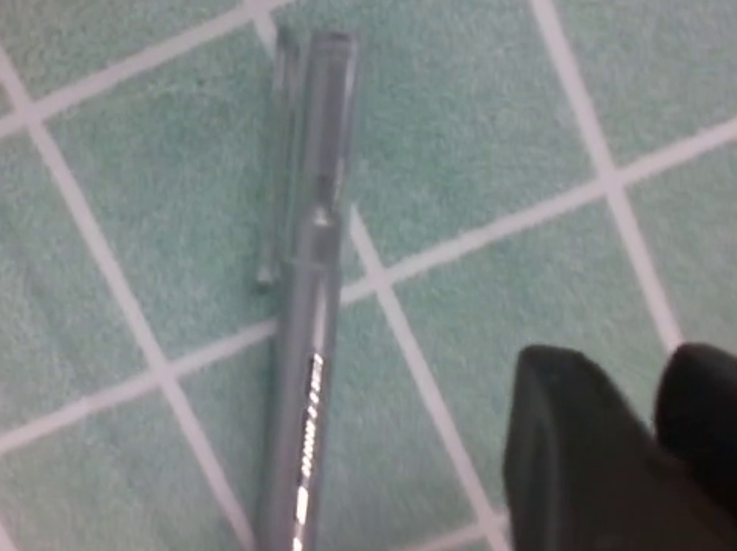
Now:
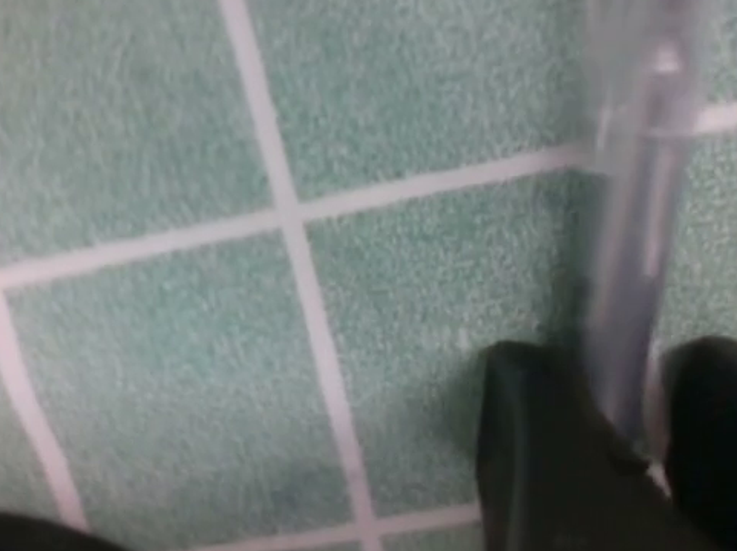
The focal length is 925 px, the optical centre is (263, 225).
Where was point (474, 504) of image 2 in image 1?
on the gripper
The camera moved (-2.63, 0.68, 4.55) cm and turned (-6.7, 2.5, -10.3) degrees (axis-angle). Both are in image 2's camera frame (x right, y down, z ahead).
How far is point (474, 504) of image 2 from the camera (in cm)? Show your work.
Same point in image 1: it moves with the camera, so can't triangulate
Depth ≈ 4.9 cm
